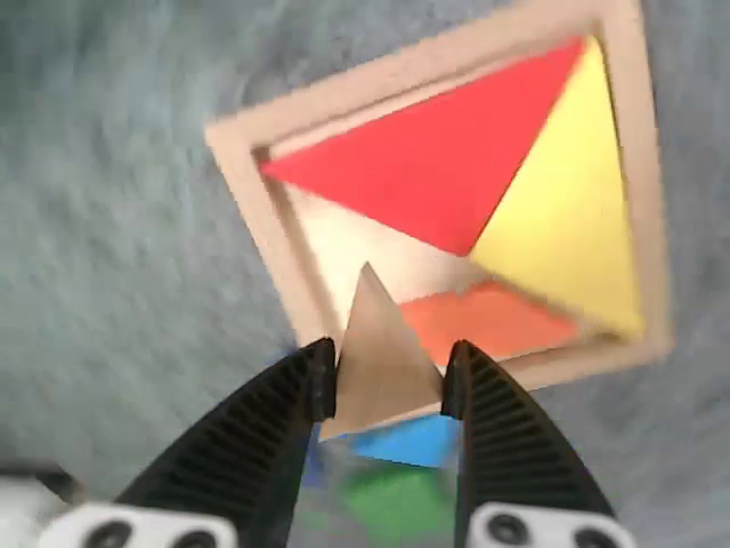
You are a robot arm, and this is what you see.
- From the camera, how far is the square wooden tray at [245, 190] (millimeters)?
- 163mm
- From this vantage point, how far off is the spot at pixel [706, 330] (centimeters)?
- 19.7cm
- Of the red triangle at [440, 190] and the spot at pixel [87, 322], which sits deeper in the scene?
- the spot at pixel [87, 322]
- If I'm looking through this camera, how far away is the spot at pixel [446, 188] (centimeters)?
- 16.4cm
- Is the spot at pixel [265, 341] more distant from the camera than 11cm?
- yes
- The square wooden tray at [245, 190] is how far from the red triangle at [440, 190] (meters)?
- 0.061m
